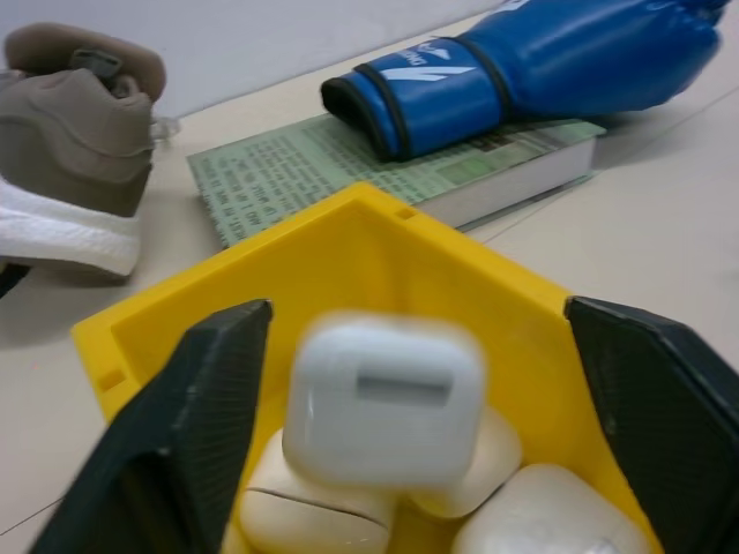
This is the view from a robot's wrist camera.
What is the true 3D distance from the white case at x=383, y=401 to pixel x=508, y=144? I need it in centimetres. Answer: 23.6 centimetres or so.
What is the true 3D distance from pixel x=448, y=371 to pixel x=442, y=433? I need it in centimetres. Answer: 1.7 centimetres or so.
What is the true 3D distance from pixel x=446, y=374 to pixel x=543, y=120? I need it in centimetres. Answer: 25.9 centimetres or so.
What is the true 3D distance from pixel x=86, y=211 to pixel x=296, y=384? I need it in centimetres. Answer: 20.7 centimetres or so.
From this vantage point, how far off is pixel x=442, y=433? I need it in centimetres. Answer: 11.7 centimetres or so.
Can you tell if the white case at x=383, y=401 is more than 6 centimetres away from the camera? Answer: Yep
